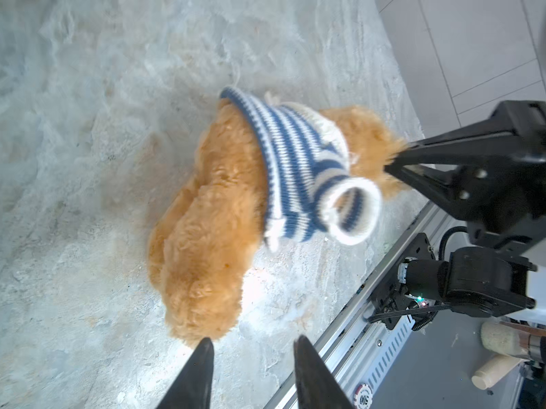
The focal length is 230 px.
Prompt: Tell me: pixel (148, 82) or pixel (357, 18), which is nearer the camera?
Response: Pixel (148, 82).

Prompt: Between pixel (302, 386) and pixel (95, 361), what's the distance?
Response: About 22.3 cm.

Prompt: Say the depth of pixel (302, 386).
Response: About 7.1 cm.

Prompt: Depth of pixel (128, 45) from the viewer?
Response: About 24.2 cm.

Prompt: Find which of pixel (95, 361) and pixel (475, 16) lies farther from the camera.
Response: Pixel (475, 16).

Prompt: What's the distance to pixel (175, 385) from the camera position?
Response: About 6.2 cm.

